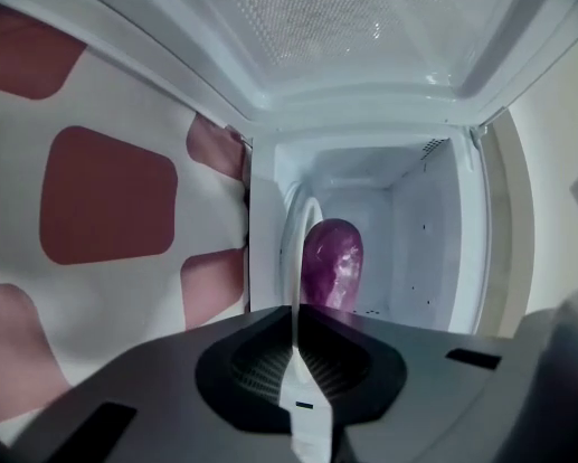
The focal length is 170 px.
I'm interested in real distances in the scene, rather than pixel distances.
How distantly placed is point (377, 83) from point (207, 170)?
14.7 cm

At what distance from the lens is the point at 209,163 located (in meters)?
0.134

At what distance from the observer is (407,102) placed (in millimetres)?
90

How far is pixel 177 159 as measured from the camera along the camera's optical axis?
0.103 m

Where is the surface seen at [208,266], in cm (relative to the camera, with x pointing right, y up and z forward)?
(-7.1, -3.2, 14.1)

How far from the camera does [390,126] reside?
121mm

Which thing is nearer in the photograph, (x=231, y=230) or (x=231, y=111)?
(x=231, y=111)

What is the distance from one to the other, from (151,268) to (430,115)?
0.777 ft

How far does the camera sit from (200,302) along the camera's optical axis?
5.17 inches

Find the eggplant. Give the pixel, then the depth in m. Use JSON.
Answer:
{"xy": [331, 261], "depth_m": 0.106}

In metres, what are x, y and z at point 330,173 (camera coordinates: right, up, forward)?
(0.081, 0.112, 0.310)

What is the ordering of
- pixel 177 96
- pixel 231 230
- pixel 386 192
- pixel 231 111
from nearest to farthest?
pixel 177 96 < pixel 231 111 < pixel 231 230 < pixel 386 192

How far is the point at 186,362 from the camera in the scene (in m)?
0.049

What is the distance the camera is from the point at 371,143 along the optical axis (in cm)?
14.7

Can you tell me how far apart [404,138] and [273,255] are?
0.176m

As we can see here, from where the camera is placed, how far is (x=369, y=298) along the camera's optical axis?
0.371 m

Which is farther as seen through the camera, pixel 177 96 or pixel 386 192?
pixel 386 192

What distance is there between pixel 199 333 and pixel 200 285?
74 millimetres
